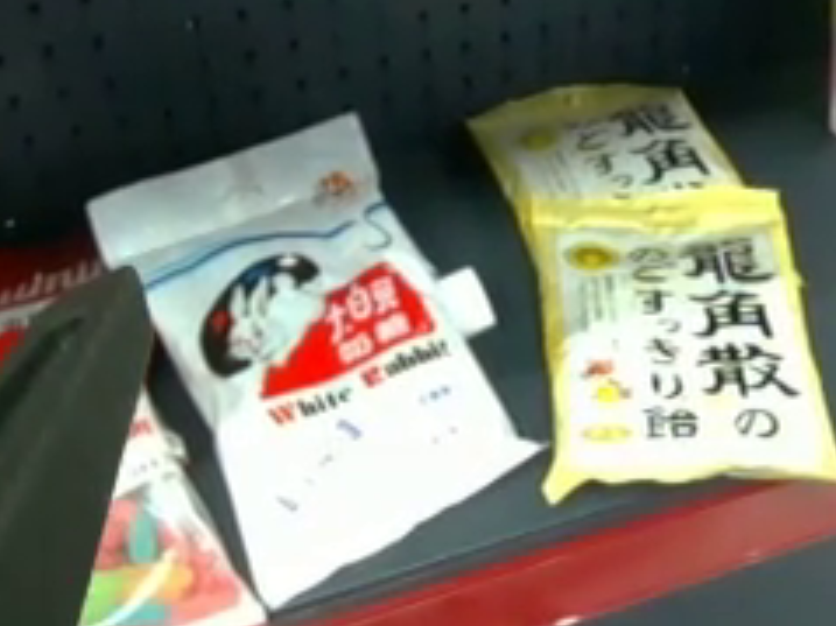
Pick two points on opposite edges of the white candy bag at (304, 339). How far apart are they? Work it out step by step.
True size ≈ 12.5 cm
Endpoints: (196, 398), (433, 269)
Size in pixels = √((433 − 196)² + (398 − 269)²) = 270 px
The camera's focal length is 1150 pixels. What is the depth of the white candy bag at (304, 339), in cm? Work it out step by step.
Depth = focal length × true size / size in pixels = 1150 × 12.5 / 270 = 53.2 cm
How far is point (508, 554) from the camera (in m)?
0.496
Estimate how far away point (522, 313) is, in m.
0.578
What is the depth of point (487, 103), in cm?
68.5
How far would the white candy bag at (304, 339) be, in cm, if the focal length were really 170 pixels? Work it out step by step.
Depth = focal length × true size / size in pixels = 170 × 12.5 / 270 = 7.9 cm
